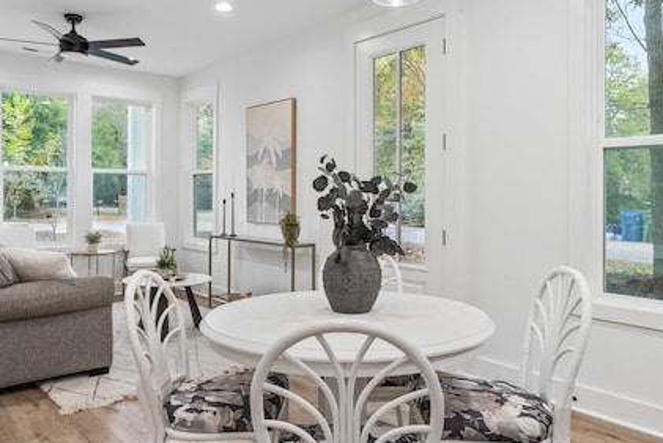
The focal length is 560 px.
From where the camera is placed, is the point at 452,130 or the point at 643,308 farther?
the point at 452,130

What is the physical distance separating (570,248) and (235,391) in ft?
6.56

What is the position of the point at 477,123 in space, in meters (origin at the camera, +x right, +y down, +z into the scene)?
(0.92, -0.61, 3.47)

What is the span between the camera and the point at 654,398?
2748 millimetres

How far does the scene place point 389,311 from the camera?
213 cm

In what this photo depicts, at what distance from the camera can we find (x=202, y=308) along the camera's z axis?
224 inches

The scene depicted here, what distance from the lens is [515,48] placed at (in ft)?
10.7

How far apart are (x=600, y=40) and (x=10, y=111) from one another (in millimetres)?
5581

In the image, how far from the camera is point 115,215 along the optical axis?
21.5 ft

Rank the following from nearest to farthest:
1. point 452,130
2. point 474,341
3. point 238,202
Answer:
point 474,341 → point 452,130 → point 238,202

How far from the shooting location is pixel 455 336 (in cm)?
174

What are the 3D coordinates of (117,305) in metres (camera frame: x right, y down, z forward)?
(-2.21, 0.85, 5.77)

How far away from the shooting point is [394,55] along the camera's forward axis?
3958 mm

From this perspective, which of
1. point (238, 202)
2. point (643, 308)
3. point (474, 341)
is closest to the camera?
point (474, 341)

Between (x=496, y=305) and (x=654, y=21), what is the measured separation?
1.75 metres

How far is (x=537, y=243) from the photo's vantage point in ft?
10.4

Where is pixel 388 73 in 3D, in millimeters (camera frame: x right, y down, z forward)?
(412, -1081, 4014)

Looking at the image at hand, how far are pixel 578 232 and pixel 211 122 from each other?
4.54 metres

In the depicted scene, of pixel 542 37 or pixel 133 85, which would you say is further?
pixel 133 85

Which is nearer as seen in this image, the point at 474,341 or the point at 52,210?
the point at 474,341

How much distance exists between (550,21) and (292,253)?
2636 millimetres

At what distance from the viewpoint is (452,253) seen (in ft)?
11.7

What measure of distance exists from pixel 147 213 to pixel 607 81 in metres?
5.38
